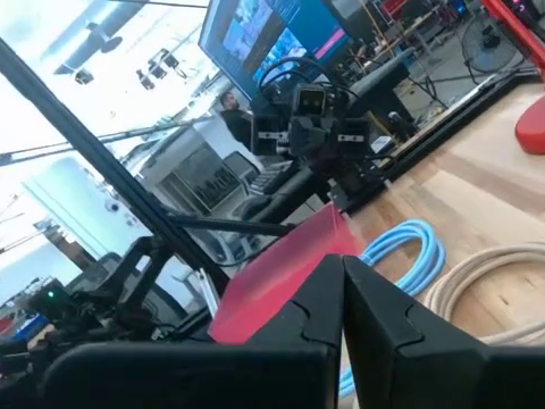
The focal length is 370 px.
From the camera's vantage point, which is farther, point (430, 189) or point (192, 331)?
point (192, 331)

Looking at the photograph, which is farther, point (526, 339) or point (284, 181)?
point (284, 181)

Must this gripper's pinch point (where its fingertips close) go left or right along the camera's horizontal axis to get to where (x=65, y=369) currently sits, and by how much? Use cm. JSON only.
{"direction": "left", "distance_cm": 4.0}

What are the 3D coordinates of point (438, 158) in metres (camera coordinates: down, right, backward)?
(-0.085, 0.309, -0.657)

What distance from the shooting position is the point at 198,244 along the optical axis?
826 mm

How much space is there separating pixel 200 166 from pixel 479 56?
359.2cm

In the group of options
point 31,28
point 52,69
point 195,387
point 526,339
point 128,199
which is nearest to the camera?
point 195,387

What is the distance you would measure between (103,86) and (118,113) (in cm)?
30.1

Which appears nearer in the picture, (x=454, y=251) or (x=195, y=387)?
(x=195, y=387)

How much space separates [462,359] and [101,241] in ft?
14.80

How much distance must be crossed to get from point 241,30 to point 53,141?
3.36m

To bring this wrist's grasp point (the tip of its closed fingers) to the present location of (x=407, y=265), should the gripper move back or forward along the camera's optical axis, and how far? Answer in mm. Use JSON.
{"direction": "forward", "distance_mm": 351}

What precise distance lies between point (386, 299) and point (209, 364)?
0.05 m

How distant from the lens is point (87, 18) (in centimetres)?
364.8

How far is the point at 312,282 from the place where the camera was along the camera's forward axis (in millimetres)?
83

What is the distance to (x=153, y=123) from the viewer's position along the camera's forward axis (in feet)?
14.71

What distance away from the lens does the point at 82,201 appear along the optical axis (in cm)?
417.8

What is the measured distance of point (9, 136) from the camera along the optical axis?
11.545 feet

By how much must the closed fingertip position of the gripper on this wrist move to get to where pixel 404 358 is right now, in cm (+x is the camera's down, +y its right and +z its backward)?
(0.4, -0.1, 5.4)

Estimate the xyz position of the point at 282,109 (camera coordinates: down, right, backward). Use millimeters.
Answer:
(-164, 18, -640)

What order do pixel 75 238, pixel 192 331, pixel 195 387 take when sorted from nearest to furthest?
pixel 195 387 < pixel 192 331 < pixel 75 238

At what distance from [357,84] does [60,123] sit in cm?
88.6

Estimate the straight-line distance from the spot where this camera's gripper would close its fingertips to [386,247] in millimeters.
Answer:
431

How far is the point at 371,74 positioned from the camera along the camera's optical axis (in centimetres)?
121.2

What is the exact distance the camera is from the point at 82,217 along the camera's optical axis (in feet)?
13.47

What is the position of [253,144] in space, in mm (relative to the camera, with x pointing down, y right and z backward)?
(-92, -28, -578)

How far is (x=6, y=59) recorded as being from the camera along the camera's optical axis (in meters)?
0.74
